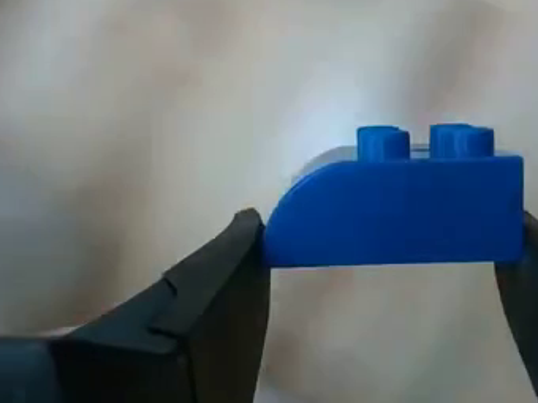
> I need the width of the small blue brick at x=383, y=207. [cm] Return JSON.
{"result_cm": 2.4}
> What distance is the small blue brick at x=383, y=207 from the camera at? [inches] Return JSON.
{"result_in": 3.5}
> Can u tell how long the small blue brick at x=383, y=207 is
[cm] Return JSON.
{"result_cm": 4.2}
